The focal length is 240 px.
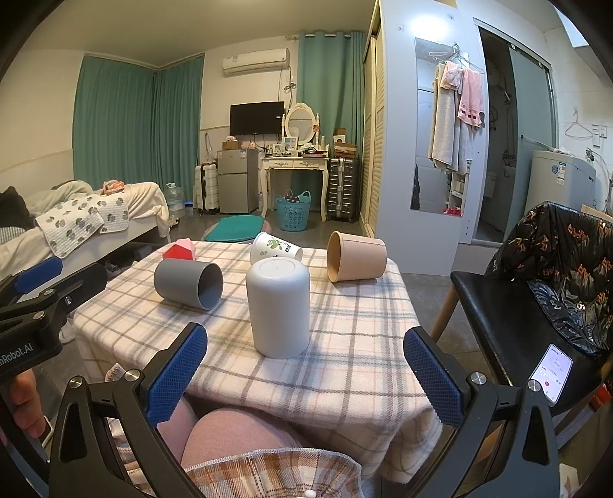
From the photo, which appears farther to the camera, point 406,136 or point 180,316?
point 406,136

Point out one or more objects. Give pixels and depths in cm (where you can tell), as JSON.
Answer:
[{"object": "plaid-covered table", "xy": [345, 364], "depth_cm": 24.6}, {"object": "pink faceted cup", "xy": [179, 249], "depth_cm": 39.9}, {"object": "white leaf-print cup", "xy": [274, 248], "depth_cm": 41.5}, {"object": "grey cup", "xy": [189, 282], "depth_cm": 29.9}, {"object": "phone", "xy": [552, 373]}, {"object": "black chair", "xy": [536, 306]}]

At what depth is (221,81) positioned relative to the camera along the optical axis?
7.982 ft

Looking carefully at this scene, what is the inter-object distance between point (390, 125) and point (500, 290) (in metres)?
1.081

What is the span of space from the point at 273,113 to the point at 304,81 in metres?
0.568

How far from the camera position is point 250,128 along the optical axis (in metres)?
2.636

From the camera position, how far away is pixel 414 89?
1023 millimetres

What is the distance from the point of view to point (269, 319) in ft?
0.770

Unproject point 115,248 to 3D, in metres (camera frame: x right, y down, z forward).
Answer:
(-1.237, -0.061, 1.166)

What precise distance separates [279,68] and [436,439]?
11.199ft

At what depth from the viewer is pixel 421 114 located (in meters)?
1.107

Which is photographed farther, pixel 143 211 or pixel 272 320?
pixel 143 211

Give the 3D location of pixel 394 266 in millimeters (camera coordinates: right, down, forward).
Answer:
(184, 19, 469)

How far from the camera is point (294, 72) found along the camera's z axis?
230.4cm

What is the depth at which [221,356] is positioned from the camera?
0.248m

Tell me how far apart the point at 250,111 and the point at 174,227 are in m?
1.717

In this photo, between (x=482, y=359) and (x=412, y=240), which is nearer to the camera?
(x=482, y=359)

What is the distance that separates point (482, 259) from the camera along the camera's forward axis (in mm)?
1397
